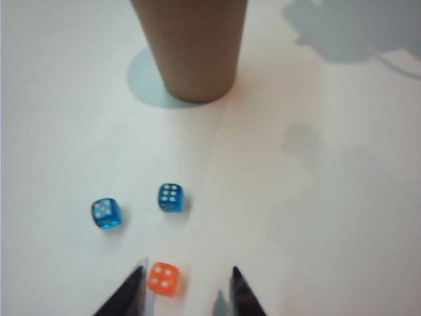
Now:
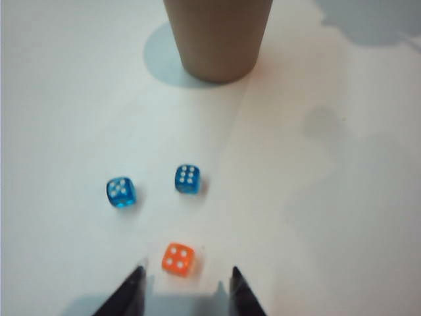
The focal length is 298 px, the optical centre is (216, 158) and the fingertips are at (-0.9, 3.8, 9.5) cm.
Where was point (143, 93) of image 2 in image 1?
[126, 114]
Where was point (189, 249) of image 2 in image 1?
[173, 267]
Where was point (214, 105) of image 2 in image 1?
[195, 124]
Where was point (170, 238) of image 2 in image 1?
[154, 257]
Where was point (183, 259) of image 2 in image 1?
[168, 277]
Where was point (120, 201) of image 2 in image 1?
[105, 222]
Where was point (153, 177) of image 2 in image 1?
[137, 197]
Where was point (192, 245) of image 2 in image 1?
[177, 264]
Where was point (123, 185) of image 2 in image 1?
[108, 206]
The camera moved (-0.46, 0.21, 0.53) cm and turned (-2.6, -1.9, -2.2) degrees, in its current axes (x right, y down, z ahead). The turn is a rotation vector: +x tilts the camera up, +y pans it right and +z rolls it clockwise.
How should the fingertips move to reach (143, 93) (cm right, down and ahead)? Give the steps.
Match in image 1: (126, 114)
Lens distortion: small
Corrected for the turn = (126, 114) rotated by (2.6, 1.9, 2.2) degrees = (138, 97)
Shift in x = 138 - 143 = -5 px, too small to triangulate
Depth by eye ≈ 19.4 cm
Right of the camera = (x - centre x) * depth / focal length = (143 - 216) * 19.4 / 298 = -4.8 cm
Down from the camera = (y - centre y) * depth / focal length = (93 - 158) * 19.4 / 298 = -4.2 cm
Offset = (right, down, depth) - fingertips = (-4.8, -4.2, 19.4) - (-0.9, 3.8, 9.5) = (-3.9, -8.0, 9.9) cm
Is that point where the fingertips would close? no
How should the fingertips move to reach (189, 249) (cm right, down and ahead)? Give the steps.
Match in image 1: (173, 267)
Lens distortion: small
Corrected for the turn = (173, 267) rotated by (2.6, 1.9, 2.2) degrees = (180, 250)
Shift in x = 180 - 189 = -9 px, too small to triangulate
Depth by eye ≈ 13.3 cm
Right of the camera = (x - centre x) * depth / focal length = (189 - 216) * 13.3 / 298 = -1.2 cm
Down from the camera = (y - centre y) * depth / focal length = (249 - 158) * 13.3 / 298 = 4.1 cm
Offset = (right, down, depth) - fingertips = (-1.2, 4.1, 13.3) - (-0.9, 3.8, 9.5) = (-0.3, 0.3, 3.8) cm
Is that point where the fingertips would close? no
